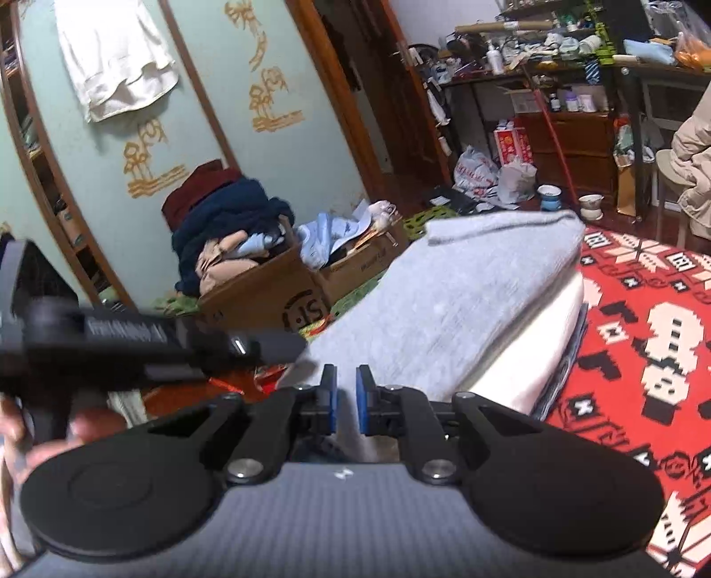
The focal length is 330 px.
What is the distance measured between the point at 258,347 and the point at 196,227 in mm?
1458

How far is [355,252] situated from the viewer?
136.8cm

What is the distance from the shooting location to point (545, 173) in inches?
58.96

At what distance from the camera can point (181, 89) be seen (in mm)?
1465

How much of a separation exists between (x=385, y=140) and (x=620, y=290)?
289.6 cm

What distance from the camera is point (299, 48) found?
1.733 meters

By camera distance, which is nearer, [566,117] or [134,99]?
[566,117]

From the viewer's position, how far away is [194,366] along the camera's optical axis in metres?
0.162

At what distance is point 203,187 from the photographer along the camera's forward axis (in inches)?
59.75

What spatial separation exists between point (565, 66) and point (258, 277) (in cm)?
174.7

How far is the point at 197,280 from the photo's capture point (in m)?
1.513

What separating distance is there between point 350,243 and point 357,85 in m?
2.008

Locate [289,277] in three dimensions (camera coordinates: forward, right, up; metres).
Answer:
(1.433, -0.228, 0.068)

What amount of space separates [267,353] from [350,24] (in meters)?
3.150

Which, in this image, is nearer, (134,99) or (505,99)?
(134,99)

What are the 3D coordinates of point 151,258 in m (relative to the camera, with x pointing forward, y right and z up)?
(1.655, -1.084, 0.195)

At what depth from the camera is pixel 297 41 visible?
5.603ft

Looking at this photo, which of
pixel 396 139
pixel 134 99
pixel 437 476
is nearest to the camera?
pixel 437 476

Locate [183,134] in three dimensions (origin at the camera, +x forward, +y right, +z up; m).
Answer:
(1.561, -0.899, 0.895)

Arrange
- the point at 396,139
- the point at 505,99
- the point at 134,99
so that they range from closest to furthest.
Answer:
the point at 134,99
the point at 505,99
the point at 396,139

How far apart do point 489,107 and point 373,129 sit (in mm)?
1230

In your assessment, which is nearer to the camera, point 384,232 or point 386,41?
point 384,232

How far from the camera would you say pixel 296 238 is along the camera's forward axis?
1643 millimetres
